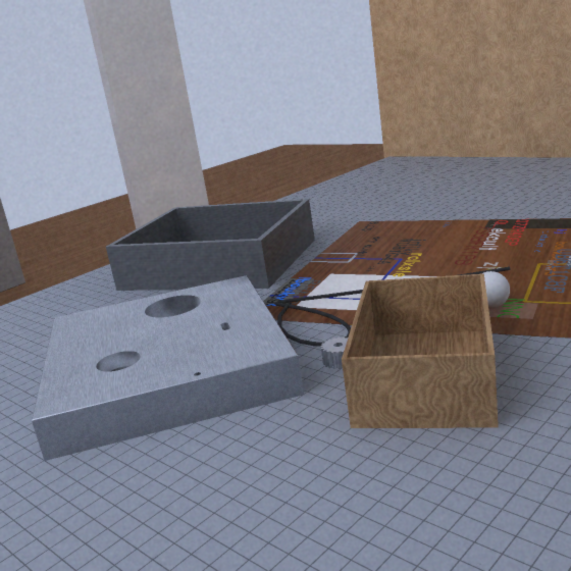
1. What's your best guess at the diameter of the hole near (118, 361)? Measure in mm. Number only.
32
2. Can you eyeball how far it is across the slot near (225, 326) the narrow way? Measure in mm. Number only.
6
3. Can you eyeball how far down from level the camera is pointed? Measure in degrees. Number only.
20
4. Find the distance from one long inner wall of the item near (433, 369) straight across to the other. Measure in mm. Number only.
81
